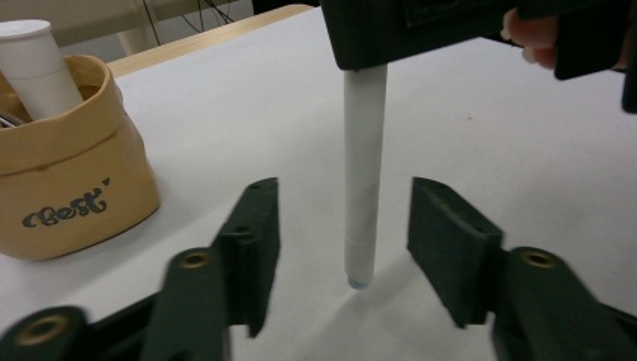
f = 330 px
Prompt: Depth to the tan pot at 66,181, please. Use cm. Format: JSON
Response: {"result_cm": 14.4}

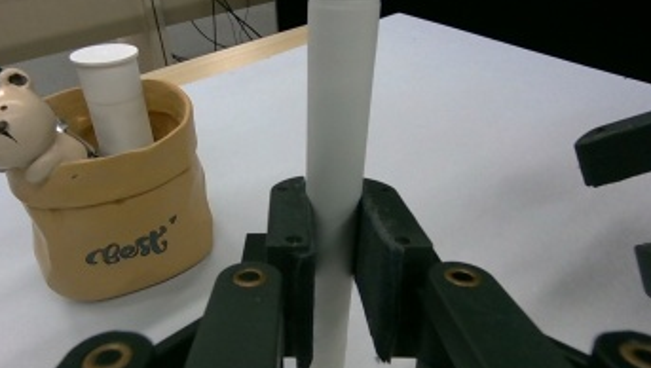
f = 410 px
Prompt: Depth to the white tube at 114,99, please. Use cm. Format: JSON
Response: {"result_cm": 16.5}

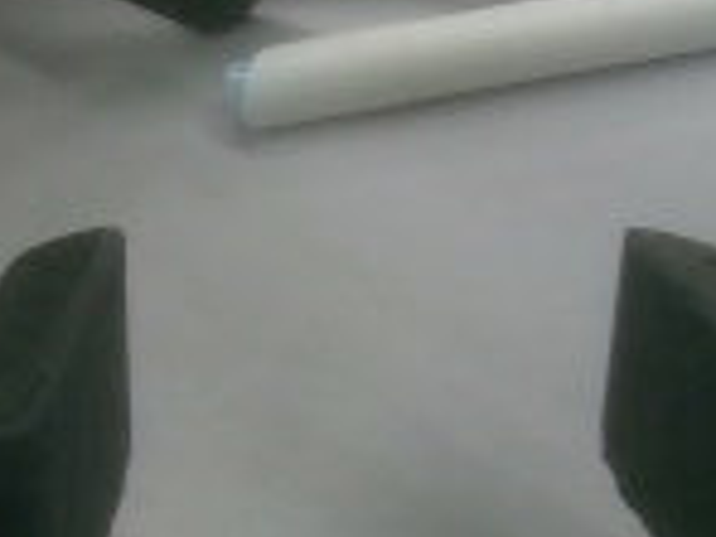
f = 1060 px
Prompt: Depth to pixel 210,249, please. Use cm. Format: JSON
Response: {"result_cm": 15.8}

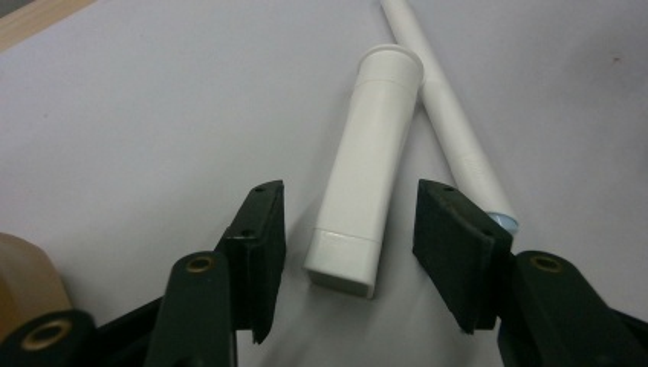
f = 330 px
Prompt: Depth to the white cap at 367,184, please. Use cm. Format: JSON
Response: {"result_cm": 9.6}

